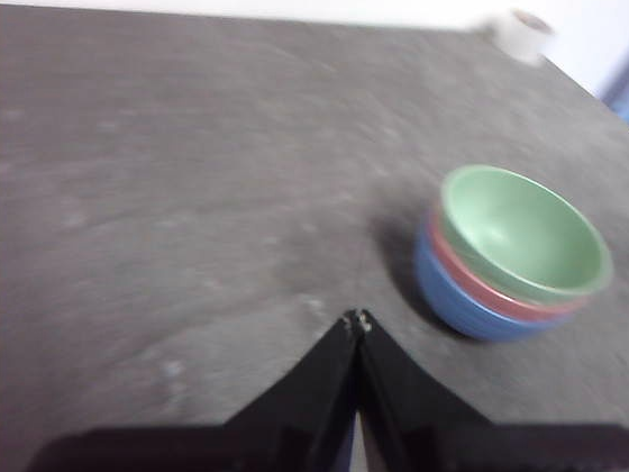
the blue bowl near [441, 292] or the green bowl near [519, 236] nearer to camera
The blue bowl.
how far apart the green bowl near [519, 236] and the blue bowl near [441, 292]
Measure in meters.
0.129 metres.
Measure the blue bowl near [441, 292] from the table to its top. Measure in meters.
0.069 metres.
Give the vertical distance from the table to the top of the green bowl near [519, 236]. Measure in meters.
0.118 metres.
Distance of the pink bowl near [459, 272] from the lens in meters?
0.398 metres.
